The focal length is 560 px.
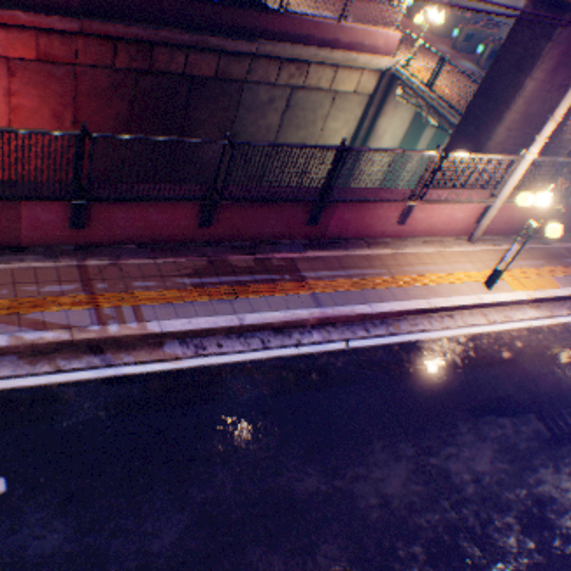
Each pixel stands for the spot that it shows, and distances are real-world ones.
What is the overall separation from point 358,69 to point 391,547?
62.3 ft

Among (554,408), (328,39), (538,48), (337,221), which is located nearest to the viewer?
(554,408)

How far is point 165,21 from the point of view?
1807 cm

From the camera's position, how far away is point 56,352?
25.8 ft

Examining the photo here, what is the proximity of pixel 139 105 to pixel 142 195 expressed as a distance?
38.6 feet

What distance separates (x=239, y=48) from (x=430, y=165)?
10.6 m

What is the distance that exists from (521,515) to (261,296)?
519cm

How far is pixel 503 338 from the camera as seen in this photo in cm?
1177

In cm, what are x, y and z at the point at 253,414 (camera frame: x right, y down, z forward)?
(-53, 193, 826)

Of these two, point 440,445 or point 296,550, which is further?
point 440,445

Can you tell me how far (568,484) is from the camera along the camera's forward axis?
367 inches

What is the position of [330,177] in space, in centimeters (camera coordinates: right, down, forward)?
(75, -197, 1060)

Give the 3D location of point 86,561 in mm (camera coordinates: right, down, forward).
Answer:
(-2246, 3100, 5949)

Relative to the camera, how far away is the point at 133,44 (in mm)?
17888

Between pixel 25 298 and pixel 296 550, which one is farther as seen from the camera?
pixel 25 298

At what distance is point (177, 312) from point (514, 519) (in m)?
5.87

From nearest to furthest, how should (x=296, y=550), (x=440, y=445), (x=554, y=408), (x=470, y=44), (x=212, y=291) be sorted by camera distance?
(x=296, y=550)
(x=440, y=445)
(x=212, y=291)
(x=554, y=408)
(x=470, y=44)

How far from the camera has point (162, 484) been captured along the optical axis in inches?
273

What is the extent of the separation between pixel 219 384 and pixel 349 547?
288cm

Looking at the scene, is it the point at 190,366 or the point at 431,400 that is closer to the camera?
the point at 190,366

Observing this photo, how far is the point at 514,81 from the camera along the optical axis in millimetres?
13934

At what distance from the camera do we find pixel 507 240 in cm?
1452

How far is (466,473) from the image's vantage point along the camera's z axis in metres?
8.79
